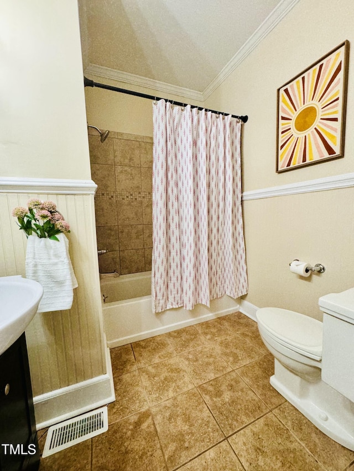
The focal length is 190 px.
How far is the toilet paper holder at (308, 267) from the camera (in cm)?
126.0
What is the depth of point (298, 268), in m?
1.298
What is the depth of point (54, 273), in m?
0.807
